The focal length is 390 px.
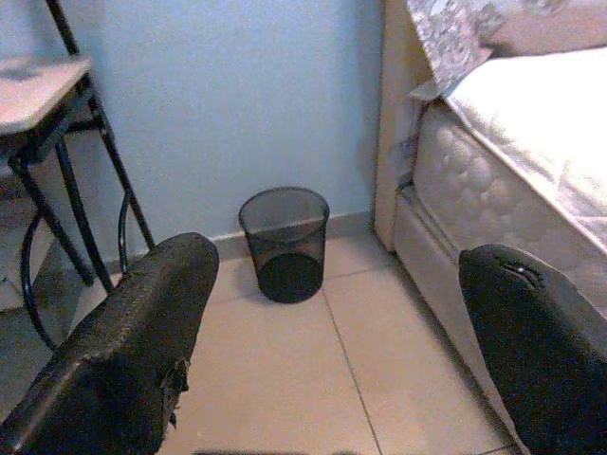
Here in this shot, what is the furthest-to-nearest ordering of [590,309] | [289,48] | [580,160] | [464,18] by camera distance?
[289,48] > [464,18] > [580,160] > [590,309]

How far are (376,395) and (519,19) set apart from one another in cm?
86.9

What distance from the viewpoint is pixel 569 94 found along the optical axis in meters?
0.672

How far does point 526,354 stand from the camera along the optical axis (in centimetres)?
7.3

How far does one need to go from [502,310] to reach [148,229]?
1090 millimetres

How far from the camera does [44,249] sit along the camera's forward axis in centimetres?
92.4

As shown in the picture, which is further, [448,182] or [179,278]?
[448,182]

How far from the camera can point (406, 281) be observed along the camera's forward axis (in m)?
1.107

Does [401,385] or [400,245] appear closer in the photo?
[401,385]

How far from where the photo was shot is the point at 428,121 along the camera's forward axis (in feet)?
2.826

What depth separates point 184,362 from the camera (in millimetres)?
77

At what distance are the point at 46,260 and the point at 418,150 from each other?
1.039 m

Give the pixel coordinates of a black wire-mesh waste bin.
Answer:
(284, 243)

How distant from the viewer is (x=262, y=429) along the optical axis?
32.52 inches

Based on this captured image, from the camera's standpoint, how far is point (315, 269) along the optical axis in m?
1.041

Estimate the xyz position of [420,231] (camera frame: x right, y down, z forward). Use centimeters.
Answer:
(28.4, 1.3, 96.5)

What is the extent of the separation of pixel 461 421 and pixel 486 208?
457 millimetres

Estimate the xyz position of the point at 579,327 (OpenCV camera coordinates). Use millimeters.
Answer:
(45, 17, 64)
